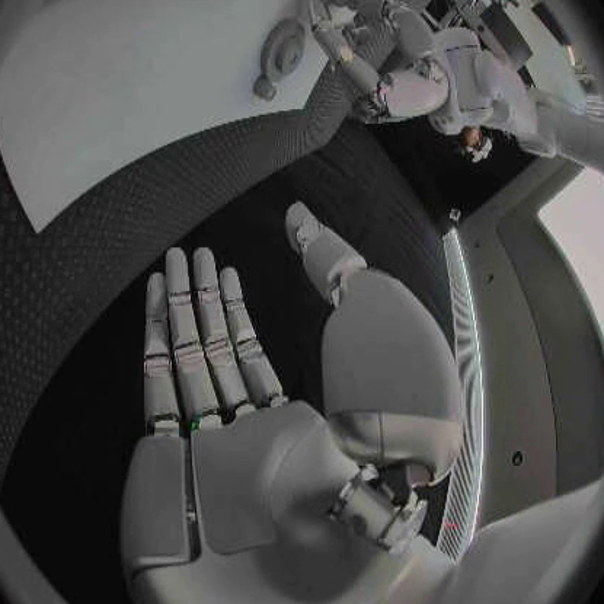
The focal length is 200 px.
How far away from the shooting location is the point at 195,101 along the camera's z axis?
0.114 metres

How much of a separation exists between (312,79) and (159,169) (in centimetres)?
26.5

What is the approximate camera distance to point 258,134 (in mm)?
248

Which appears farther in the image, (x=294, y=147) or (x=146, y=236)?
(x=294, y=147)

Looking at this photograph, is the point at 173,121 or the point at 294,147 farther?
the point at 294,147

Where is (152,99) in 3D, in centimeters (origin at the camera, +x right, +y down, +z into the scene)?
(-10.2, -11.2, 8.0)

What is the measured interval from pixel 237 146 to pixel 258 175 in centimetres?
13.6

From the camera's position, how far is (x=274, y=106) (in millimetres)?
222

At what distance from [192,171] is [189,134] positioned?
0.049m

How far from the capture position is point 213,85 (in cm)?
11.6

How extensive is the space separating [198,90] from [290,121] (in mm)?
240

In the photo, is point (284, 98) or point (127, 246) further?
point (284, 98)

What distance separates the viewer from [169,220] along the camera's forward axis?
204 millimetres

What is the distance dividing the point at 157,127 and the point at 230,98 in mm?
82

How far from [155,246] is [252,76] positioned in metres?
0.204

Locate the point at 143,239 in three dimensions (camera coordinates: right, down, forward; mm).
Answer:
(-185, -57, 176)

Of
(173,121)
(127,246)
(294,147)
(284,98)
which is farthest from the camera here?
(294,147)

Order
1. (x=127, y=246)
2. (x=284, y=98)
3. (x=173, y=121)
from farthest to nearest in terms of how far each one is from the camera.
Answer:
(x=284, y=98) > (x=127, y=246) > (x=173, y=121)

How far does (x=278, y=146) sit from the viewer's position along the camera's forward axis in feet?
1.116

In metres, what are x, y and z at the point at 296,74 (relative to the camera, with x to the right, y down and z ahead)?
(-0.004, -0.250, 0.197)

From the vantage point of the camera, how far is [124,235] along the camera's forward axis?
14.3 cm

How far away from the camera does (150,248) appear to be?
20.0 cm

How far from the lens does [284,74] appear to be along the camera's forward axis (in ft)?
0.538
